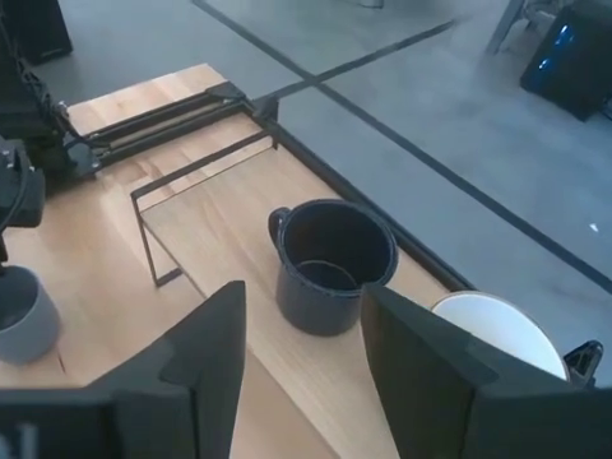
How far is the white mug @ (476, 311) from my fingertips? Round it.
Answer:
About 22 centimetres.
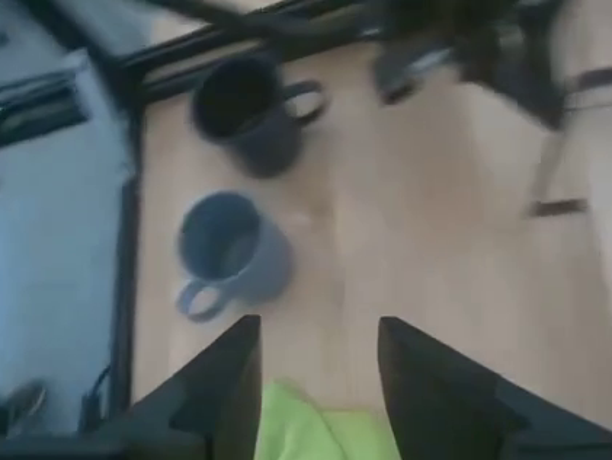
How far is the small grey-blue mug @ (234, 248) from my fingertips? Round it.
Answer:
About 39 centimetres.
